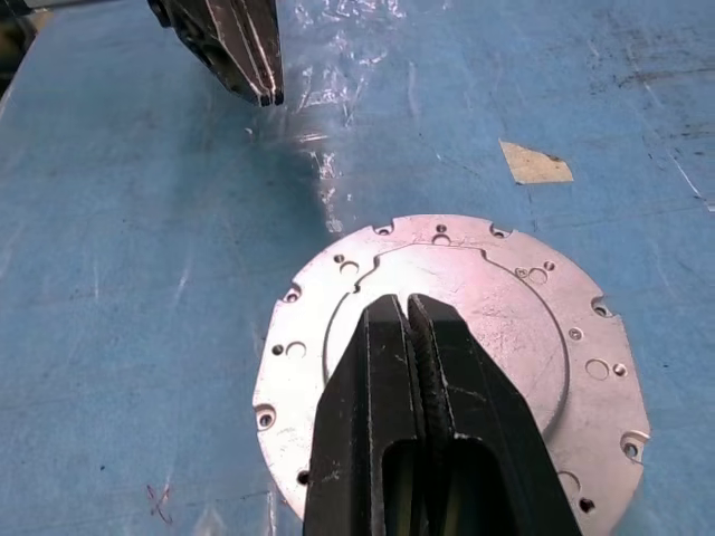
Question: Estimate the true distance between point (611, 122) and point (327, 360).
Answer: Looks like 0.185 m.

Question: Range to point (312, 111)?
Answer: Close to 0.225 m.

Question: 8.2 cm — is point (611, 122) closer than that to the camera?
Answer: no

